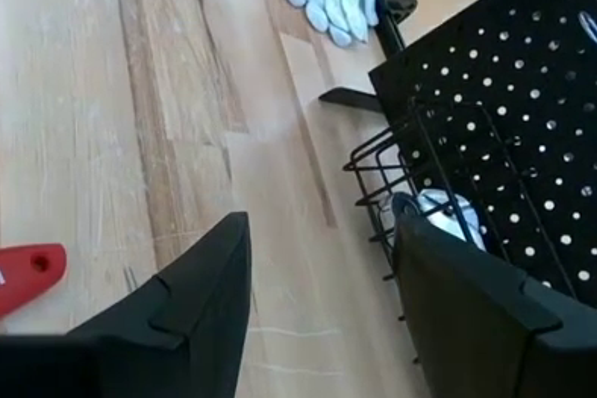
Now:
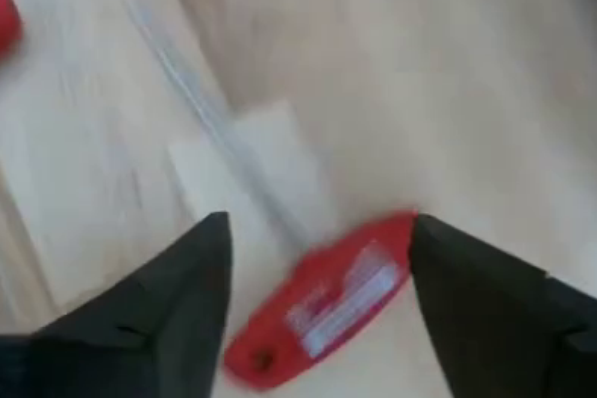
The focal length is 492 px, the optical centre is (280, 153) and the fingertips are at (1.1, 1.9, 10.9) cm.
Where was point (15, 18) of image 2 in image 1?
[64, 273]
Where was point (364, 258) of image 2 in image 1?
out of view
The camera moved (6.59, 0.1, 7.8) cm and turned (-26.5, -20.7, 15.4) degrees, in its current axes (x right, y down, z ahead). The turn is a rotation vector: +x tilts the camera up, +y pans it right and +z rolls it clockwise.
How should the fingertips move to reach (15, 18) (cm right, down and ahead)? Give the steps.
In image 1: (64, 273)
Lens distortion: small
Corrected for the turn = (64, 273) rotated by (26.5, 20.7, -15.4) degrees = (263, 67)
Disparity in x = 263 − 15 = 248 px
Pixels from centre = 263 − 280 = -17 px
Depth = (focal length × move right − pixels from centre × move ahead) ÷ disparity = (492 × 6.59 − (-17) × 7.8) ÷ 248 = (3242.28 − (-132.6)) ÷ 248 = 3374.88 ÷ 248 = 13.6 cm
Right of the camera = (x − centre x) × depth ÷ focal length = (15 − 280) × 13.6 ÷ 492 = -7.3 cm
Down from the camera = (y − centre y) × depth ÷ focal length = (18 − 153) × 13.6 ÷ 492 = -3.7 cm
From the fingertips = (right, down, depth) − fingertips = (-7.3, -3.7, 13.6) − (1.1, 1.9, 10.9) = (-8.4, -5.6, 2.7) cm
If I closed now, would that point be between the fingertips? no
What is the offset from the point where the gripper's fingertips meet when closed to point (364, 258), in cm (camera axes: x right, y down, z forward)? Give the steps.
In image 1: out of view, so can't triangulate
Estimated depth ≈ 15.1 cm
Right of the camera = (x − centre x) × depth ÷ focal length = (364 − 280) × 15.1 ÷ 492 = 2.6 cm
Down from the camera = (y − centre y) × depth ÷ focal length = (258 − 153) × 15.1 ÷ 492 = 3.2 cm
From the fingertips = (right, down, depth) − fingertips = (2.6, 3.2, 15.1) − (1.1, 1.9, 10.9) = (1.5, 1.3, 4.2) cm
If I closed now, would that point be between the fingertips? no
